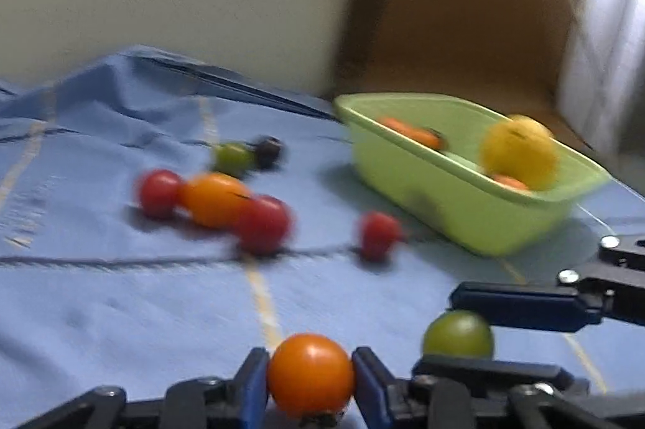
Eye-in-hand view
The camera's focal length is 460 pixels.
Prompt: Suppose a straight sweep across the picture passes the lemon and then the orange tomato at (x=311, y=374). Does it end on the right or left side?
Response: Left

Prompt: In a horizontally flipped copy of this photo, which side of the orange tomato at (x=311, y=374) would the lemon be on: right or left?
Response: Left

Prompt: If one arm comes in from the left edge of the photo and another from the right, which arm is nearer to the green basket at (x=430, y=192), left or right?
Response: Right

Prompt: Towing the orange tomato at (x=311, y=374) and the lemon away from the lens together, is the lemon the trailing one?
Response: No

